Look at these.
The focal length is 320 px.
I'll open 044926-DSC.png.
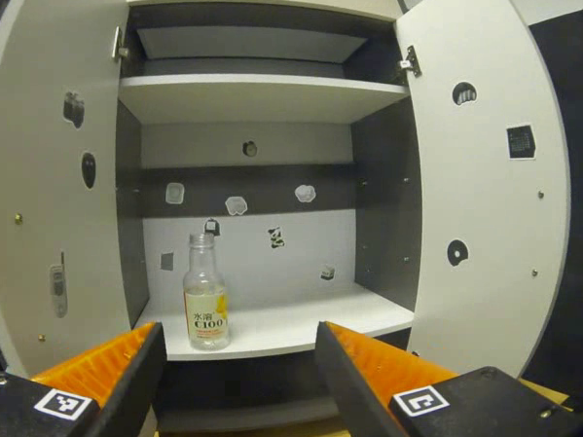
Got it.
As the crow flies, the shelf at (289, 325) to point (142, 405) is 17.5 in.
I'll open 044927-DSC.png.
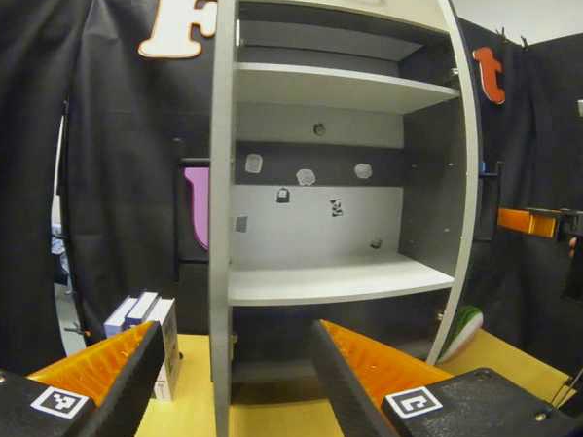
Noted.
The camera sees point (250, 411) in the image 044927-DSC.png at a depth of 22.0 in.
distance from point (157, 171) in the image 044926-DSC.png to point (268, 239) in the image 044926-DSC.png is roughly 11.4 in
